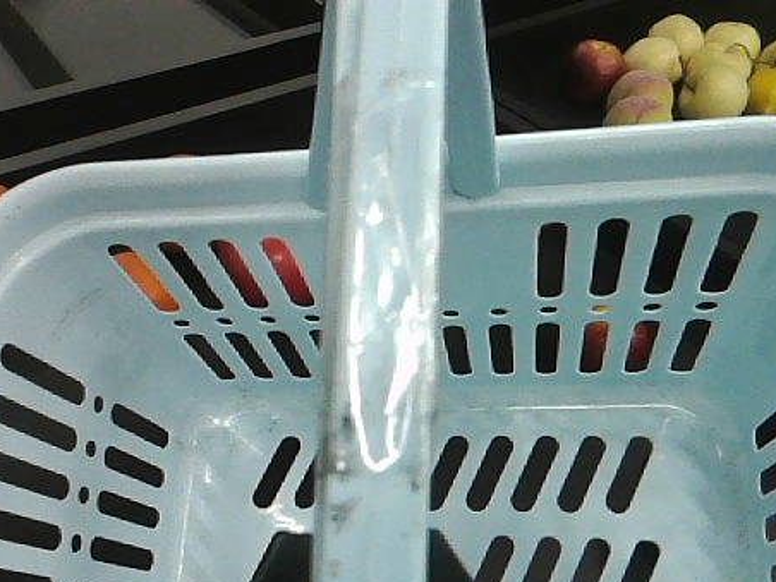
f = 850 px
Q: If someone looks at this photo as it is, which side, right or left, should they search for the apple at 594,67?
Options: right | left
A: right
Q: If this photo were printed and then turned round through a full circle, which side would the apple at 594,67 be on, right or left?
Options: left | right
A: right
